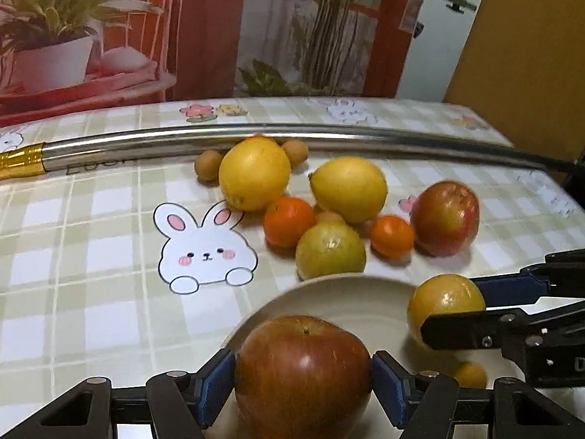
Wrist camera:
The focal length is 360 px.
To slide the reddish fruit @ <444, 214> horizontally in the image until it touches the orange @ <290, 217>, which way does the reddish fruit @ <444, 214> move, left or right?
left
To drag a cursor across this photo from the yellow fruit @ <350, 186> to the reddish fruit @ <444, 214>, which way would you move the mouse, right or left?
right
